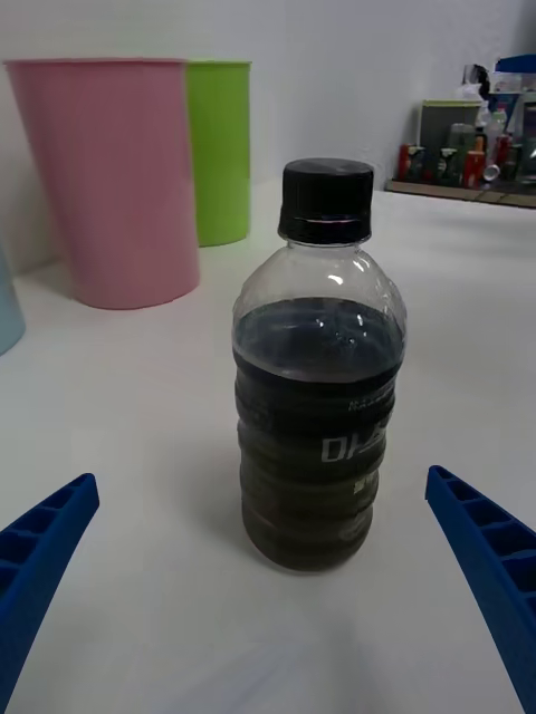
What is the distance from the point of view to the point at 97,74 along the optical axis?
34.6 cm

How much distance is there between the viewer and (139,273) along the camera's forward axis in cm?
44.5

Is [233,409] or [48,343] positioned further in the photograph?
[48,343]

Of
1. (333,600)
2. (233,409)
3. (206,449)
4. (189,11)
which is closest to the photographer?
(333,600)

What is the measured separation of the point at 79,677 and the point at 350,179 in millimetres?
215

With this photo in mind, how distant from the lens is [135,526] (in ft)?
0.780

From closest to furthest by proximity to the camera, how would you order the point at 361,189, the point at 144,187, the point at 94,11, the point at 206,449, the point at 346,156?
the point at 361,189 < the point at 206,449 < the point at 144,187 < the point at 94,11 < the point at 346,156

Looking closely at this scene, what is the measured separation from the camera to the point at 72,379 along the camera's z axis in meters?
0.362

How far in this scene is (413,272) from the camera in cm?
53.2

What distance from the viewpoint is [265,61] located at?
82.3cm

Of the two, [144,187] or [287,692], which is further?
[144,187]

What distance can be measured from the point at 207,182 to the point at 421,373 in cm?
38.7

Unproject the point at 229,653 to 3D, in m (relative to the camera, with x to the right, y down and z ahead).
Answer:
(-0.016, 0.124, 0.184)

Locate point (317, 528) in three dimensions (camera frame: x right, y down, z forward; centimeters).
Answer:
(2.3, 7.5, 19.5)

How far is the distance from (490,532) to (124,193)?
0.395m

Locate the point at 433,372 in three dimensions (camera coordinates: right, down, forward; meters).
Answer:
(0.135, 0.010, 0.354)

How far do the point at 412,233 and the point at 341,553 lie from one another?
0.567 meters

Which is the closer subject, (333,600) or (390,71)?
(333,600)

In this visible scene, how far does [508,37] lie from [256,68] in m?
2.259

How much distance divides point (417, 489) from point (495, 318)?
0.251 m

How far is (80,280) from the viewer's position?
0.456m

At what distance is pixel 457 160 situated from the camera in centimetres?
147.0

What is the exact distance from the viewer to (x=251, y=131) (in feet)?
2.793
